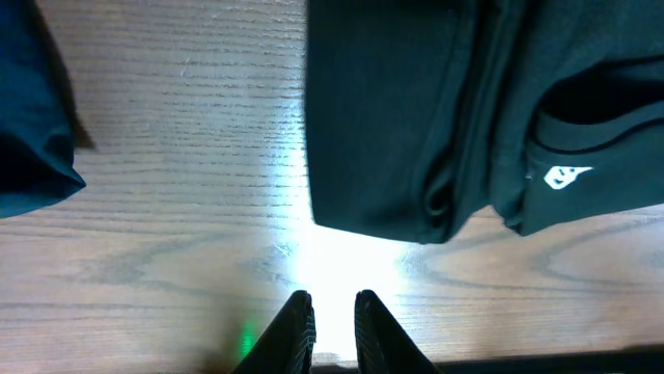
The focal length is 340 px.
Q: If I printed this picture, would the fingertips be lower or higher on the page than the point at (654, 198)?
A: lower
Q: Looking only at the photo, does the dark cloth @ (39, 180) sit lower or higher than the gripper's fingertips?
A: higher
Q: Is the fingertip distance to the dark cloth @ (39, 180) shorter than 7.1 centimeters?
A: no
